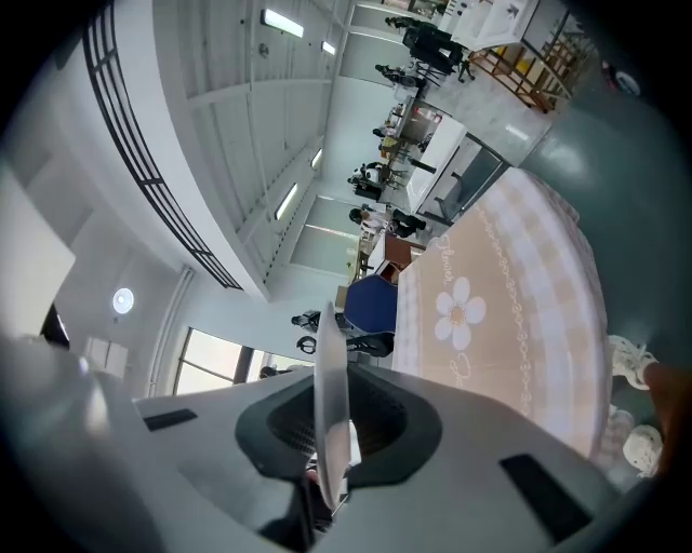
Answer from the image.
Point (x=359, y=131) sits 3.83 metres from the camera.
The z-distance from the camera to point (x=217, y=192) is 1.57 metres.
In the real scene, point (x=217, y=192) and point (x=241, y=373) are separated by 3.73 metres, point to point.
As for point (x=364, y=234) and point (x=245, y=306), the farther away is point (x=364, y=234).
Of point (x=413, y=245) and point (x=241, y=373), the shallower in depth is point (x=413, y=245).
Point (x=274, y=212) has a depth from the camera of 3.01 metres.
